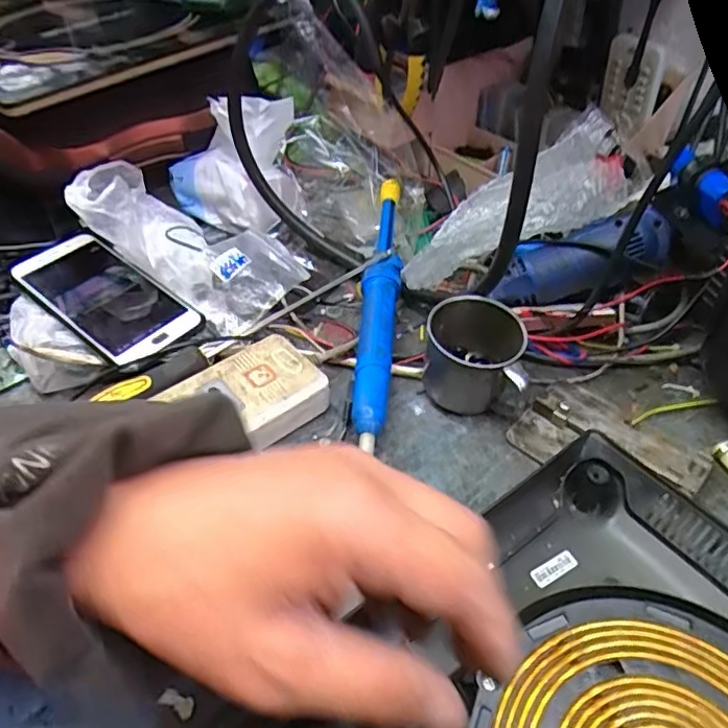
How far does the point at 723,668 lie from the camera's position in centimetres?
28.4

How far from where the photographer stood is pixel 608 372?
18.96 inches

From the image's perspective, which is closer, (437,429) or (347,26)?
(437,429)

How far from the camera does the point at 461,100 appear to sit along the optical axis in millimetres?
648

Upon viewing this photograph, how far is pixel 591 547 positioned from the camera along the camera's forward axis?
0.369m

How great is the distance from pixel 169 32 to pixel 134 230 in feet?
0.543

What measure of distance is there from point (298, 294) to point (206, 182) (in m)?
0.164

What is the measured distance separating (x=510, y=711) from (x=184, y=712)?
0.529 feet

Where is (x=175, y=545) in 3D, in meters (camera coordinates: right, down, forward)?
(-0.056, 0.055, 0.181)

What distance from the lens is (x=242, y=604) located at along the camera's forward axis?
17.4 centimetres

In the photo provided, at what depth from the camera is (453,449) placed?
433 millimetres

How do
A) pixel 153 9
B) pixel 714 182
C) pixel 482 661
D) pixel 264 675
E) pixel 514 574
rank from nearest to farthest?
pixel 264 675, pixel 482 661, pixel 514 574, pixel 714 182, pixel 153 9

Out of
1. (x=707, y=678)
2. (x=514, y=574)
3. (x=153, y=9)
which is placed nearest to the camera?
(x=707, y=678)

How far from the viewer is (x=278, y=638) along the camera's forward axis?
17.6 cm

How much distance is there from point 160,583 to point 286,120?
470mm

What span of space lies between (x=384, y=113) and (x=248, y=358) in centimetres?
30.4

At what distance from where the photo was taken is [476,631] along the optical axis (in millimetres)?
191

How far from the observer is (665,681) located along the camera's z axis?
280 millimetres

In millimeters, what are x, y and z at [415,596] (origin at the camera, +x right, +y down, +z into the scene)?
(15, 70, 181)

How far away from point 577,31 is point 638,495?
49.0 centimetres

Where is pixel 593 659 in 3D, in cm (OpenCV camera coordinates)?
(10.9, 14.0, 28.7)

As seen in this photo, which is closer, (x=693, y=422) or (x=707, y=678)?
(x=707, y=678)

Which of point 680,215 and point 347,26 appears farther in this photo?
point 347,26
